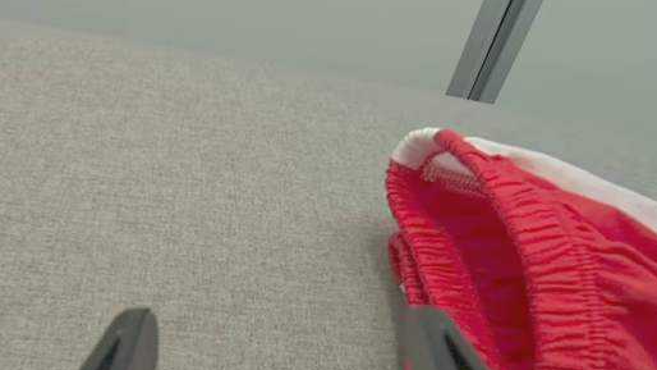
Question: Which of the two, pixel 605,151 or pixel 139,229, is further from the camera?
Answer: pixel 605,151

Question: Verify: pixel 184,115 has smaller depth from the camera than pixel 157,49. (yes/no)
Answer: yes

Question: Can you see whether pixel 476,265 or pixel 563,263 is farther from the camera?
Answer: pixel 476,265

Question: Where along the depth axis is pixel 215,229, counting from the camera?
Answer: 229 millimetres

